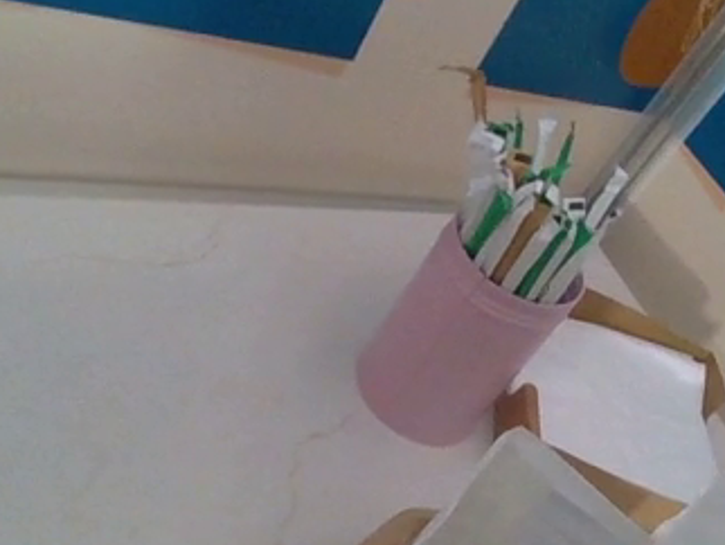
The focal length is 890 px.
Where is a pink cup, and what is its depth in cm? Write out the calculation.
Location: (458, 336)
Opposite edges: (398, 297), (515, 374)
Span in the image = √((515 − 398)² + (374 − 297)²) = 140 px
Physical span ≈ 9.8 cm
Depth = focal length × physical span ÷ span in the image = 890 × 9.8 ÷ 140 = 62.3 cm
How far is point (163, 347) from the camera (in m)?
0.60
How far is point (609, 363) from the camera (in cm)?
79.4
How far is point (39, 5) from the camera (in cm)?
56.0
